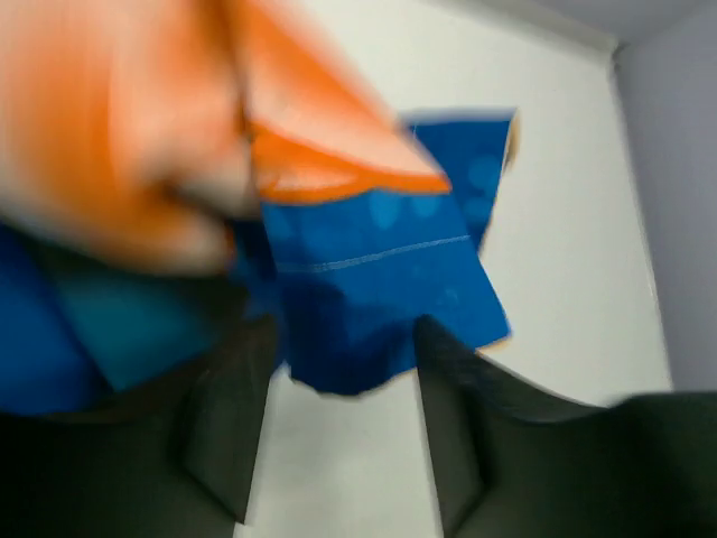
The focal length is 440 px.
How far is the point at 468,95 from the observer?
1.367 feet

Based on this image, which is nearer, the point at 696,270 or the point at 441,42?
the point at 441,42

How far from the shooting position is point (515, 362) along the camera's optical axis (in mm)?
385

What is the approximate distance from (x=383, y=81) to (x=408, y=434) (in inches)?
10.92

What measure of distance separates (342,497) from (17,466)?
10.35 inches

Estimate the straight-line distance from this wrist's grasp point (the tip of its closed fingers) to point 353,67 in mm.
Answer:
266

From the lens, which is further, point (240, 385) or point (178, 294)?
point (178, 294)

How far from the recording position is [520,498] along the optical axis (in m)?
0.061

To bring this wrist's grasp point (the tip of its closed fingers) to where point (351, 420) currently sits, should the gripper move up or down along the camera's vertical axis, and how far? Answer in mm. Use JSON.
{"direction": "down", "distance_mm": 80}

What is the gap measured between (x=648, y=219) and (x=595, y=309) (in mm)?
199

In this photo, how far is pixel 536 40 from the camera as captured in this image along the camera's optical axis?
0.502 metres

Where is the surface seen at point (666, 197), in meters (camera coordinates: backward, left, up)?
(-0.555, -0.390, 0.099)

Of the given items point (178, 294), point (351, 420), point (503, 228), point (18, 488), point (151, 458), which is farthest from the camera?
point (503, 228)

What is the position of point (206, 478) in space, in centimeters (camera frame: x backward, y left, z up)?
(-8.7, 3.1, -4.0)

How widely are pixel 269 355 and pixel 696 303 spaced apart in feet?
1.917

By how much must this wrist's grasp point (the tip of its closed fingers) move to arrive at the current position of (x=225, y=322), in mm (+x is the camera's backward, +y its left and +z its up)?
(-31, 50, -3)

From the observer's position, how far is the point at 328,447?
10.90 inches

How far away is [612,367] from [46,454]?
1.719ft

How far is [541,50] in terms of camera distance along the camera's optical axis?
50.5 centimetres

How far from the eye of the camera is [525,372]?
391 mm

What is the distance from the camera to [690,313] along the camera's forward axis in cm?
53.4

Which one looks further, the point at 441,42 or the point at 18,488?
the point at 441,42

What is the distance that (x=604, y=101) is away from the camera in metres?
0.565

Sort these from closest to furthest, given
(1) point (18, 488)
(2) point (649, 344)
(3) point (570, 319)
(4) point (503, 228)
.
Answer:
(1) point (18, 488) → (4) point (503, 228) → (3) point (570, 319) → (2) point (649, 344)

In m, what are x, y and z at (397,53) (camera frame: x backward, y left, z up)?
(-0.375, -0.031, 0.191)

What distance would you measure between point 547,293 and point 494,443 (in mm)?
396

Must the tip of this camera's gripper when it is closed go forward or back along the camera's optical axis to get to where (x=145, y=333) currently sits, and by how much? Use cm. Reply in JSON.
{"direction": "forward", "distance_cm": 2.1}
